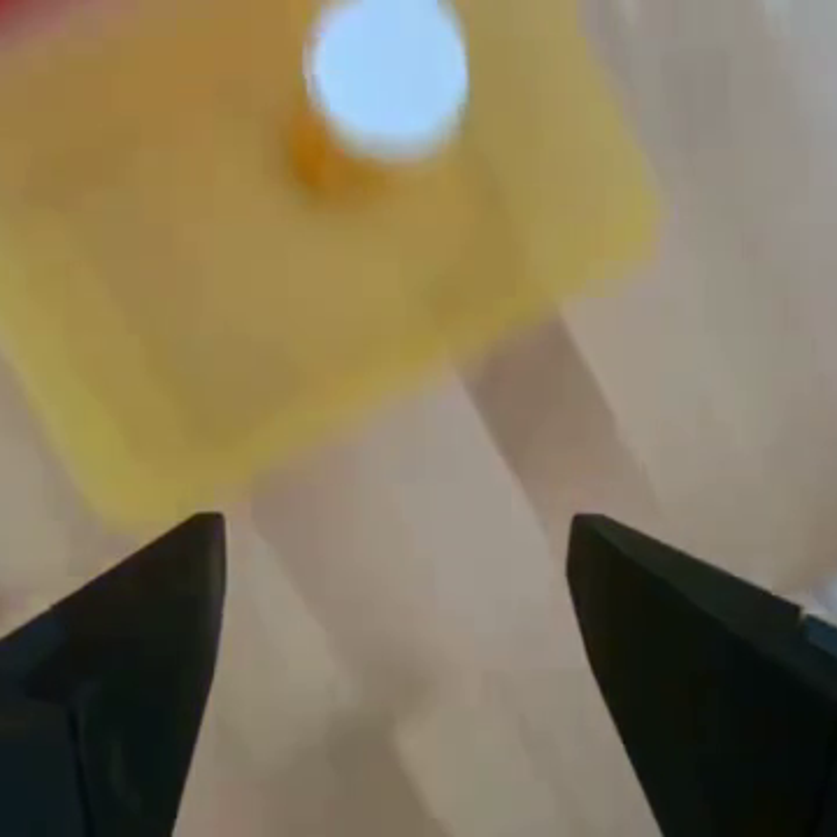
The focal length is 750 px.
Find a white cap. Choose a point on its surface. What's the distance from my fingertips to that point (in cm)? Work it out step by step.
Where the fingertips would meet: at (396, 549), depth ~ 10.9 cm
White cap: at (384, 56), depth ~ 20.3 cm
Ahead = object depth - fingertip depth = 20.3 - 10.9 = 9.4 cm
Right of the fingertips ~ 0.6 cm
Down from the fingertips ~ -11.7 cm
Total distance = sqrt(ahead**2 + right**2 + down**2) = sqrt(9.4**2 + 0.6**2 + (-11.7)**2) = 15.0 cm
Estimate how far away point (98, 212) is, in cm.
25.2
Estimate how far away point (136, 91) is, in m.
0.25
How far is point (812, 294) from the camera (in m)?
0.31
